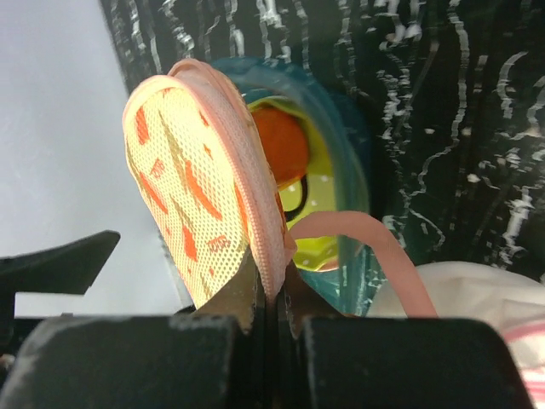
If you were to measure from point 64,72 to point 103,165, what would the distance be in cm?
18.4

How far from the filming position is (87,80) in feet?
2.04

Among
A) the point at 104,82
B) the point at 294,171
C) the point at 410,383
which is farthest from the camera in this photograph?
the point at 104,82

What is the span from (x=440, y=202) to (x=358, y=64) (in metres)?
0.14

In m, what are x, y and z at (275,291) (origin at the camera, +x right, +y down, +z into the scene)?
(0.000, 0.022, 0.090)

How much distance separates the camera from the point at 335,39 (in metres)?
0.28

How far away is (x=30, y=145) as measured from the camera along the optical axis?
1.936 feet

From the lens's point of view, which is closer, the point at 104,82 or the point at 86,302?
the point at 104,82

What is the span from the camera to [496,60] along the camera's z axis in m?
0.21

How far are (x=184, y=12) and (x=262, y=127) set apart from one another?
0.23 m

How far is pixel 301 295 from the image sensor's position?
3.36 inches

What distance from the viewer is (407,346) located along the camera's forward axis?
32 mm

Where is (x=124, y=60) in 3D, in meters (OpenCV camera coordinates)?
(-0.264, -0.258, 0.577)

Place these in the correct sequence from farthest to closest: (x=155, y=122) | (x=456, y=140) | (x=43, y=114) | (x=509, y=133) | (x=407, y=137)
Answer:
(x=43, y=114), (x=407, y=137), (x=456, y=140), (x=509, y=133), (x=155, y=122)

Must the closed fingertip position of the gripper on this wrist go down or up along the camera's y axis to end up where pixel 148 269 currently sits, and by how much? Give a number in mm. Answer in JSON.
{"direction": "down", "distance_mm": 136}

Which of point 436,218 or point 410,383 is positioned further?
point 436,218

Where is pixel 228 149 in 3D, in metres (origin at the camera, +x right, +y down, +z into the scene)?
(-0.014, -0.018, 0.102)

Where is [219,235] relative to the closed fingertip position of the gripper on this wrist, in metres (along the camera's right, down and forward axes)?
(-0.025, -0.006, 0.011)

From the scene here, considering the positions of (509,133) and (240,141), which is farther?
(509,133)

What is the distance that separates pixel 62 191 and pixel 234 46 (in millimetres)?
486

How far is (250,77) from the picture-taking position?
25.2cm

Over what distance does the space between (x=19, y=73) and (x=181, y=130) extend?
59.6cm

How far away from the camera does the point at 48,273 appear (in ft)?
0.88

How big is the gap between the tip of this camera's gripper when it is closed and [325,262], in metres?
0.23

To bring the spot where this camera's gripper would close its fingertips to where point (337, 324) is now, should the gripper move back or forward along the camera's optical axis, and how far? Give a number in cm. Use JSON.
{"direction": "back", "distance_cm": 11.6}

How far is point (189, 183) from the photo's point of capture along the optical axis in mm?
159
